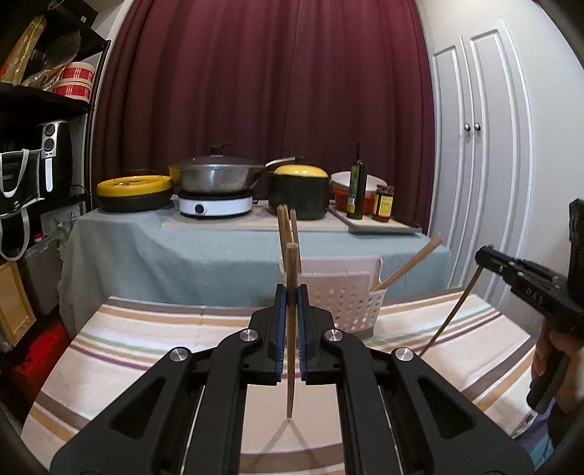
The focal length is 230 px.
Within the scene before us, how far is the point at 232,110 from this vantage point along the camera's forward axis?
2.984 ft

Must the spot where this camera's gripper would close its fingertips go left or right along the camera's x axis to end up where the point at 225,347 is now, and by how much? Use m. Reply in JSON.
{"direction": "left", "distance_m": 0.020}

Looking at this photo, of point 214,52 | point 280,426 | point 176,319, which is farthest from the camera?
point 214,52

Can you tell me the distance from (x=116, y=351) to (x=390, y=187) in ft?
2.856

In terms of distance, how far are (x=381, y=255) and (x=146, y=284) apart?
67.1cm

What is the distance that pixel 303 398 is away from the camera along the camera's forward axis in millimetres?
252

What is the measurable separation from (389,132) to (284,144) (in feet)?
1.826

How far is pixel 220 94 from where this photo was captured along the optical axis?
871mm

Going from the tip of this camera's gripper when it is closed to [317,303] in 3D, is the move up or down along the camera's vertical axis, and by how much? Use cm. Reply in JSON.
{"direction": "down", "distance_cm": 6.7}

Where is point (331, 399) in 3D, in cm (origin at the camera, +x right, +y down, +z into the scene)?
(5.4, 22.7, 25.0)

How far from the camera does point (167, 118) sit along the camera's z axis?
0.822m

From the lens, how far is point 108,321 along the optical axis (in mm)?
324

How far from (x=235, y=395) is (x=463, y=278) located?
118.1cm

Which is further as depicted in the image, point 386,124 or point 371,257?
point 386,124

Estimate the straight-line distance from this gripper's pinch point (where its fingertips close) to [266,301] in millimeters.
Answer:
475

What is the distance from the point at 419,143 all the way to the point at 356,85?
0.434 metres

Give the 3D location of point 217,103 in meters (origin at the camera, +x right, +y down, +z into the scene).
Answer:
(-0.352, -0.625, 0.887)

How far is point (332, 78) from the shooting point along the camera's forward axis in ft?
2.947

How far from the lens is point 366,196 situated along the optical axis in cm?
78.4

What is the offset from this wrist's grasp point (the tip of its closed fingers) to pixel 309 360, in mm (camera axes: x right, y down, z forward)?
(5, 2, -71)

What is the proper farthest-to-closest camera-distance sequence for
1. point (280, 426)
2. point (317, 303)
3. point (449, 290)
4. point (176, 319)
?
point (449, 290) → point (176, 319) → point (317, 303) → point (280, 426)

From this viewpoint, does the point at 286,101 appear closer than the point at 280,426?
No

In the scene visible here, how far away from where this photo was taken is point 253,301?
22.66 inches

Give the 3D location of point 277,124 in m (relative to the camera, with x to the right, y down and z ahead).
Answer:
(-0.073, -0.538, 0.981)

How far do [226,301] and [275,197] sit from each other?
0.359 metres

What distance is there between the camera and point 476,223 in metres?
0.779
